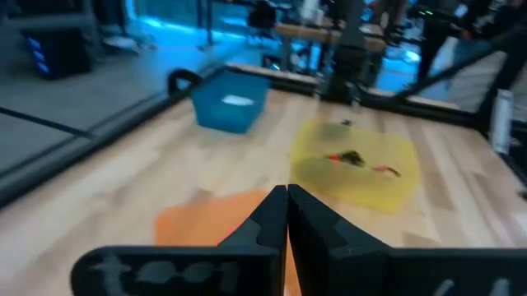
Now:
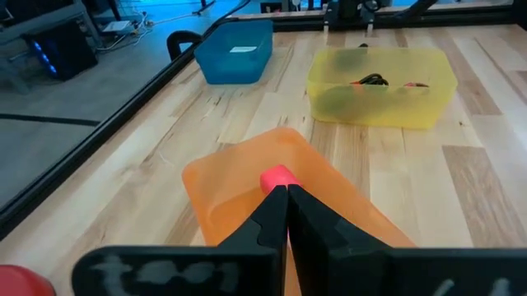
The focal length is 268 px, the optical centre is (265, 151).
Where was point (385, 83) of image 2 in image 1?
[362, 161]
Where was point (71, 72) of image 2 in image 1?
[60, 74]
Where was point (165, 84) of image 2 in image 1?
[157, 116]
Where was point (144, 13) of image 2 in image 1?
[150, 36]
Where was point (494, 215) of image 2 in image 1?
out of view
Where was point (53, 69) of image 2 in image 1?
[44, 68]
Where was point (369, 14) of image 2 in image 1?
[357, 93]
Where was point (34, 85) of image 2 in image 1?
[16, 78]
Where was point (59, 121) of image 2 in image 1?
[32, 119]
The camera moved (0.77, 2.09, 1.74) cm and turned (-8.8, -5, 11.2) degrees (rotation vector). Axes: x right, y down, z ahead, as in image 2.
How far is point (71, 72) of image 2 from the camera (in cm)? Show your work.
Match in image 1: (60, 74)
Lens distortion: small
With the camera's turn undone = (60, 74) rotated by (8.8, 5, -11.2) degrees = (72, 73)
Shift in x = 72 - 71 = 1 px, too small to triangulate
Depth by eye ≈ 295.7 cm
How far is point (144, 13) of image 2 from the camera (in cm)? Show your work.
Match in image 1: (150, 36)
Lens distortion: small
With the camera's turn undone = (150, 36) rotated by (8.8, 5, -11.2) degrees = (145, 13)
Shift in x = 145 - 144 = 1 px, too small to triangulate
Depth by eye ≈ 442.7 cm
